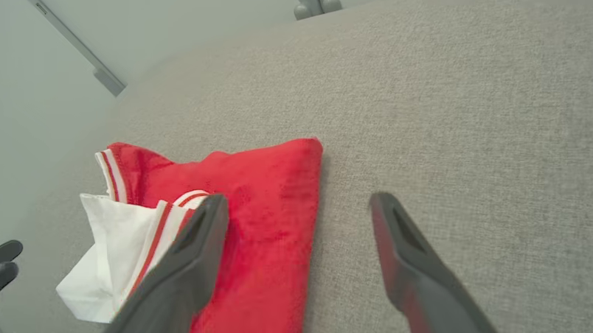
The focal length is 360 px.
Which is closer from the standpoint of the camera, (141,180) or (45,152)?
(141,180)

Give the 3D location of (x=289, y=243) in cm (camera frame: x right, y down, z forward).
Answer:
(-0.4, 4.3, 20.2)

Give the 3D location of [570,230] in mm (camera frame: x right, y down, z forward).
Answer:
(121, 28, 161)

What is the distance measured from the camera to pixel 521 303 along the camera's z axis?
155 millimetres

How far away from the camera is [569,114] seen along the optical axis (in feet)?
0.638

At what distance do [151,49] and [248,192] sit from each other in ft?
3.302

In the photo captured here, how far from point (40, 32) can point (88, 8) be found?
223 mm

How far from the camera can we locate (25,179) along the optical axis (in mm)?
1093

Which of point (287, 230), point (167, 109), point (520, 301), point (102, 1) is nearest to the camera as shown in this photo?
point (520, 301)

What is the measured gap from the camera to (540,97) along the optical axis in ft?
0.686

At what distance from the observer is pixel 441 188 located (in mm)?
203

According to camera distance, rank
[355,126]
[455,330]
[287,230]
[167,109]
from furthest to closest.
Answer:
[167,109] > [355,126] > [287,230] > [455,330]

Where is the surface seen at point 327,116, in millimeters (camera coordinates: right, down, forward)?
(24, -38, 285)

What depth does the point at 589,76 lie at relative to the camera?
0.204 m

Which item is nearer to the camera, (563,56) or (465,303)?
(465,303)

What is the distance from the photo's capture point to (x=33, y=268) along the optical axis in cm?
40.5

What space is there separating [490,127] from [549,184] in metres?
0.048

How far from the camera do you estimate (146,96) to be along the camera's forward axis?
1.748 feet

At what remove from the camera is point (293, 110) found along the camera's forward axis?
0.313 m

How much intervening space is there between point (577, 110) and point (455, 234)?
0.094 m

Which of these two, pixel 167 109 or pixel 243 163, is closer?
pixel 243 163

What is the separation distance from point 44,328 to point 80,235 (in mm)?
95

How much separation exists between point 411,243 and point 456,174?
130mm
